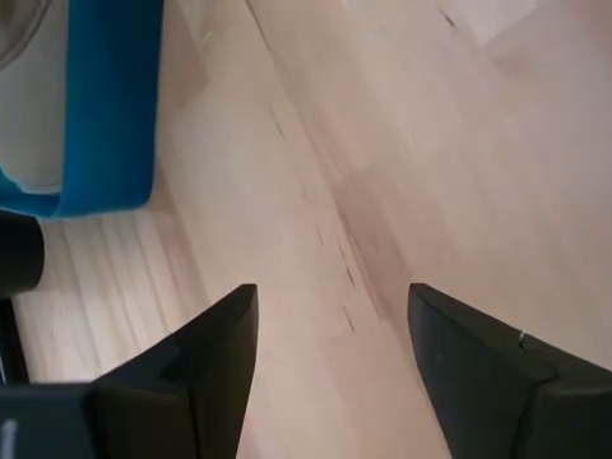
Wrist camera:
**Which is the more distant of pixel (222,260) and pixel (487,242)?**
Pixel (222,260)

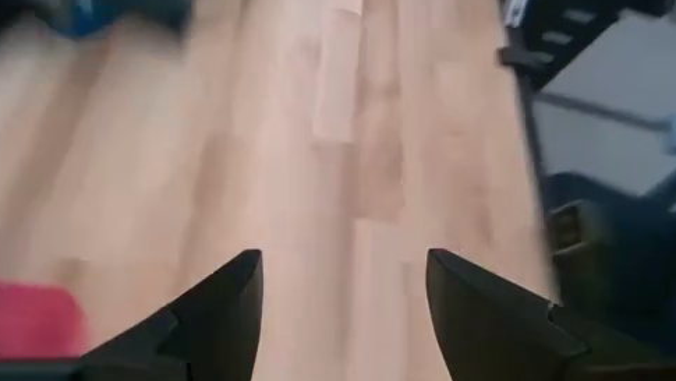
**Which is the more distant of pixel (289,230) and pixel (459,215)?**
Pixel (459,215)

